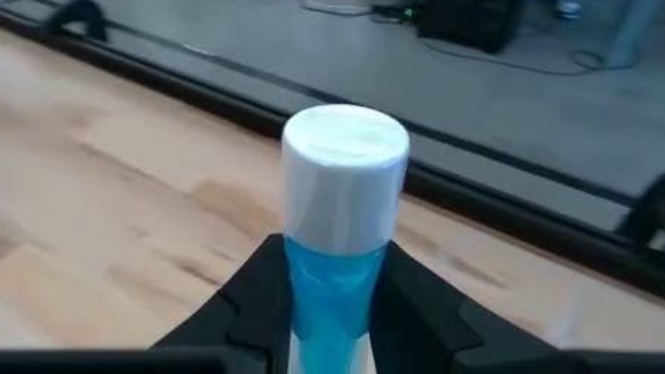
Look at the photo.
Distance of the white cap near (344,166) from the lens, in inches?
The white cap near (344,166) sits about 3.0 in away.
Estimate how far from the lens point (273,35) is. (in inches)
About 103.3 in from the camera.
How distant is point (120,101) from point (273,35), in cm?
About 234.2 cm.
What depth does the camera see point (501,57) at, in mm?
Estimated at 2637 mm.
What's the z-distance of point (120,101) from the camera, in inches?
Roughly 16.6 in from the viewpoint.
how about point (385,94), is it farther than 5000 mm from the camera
no
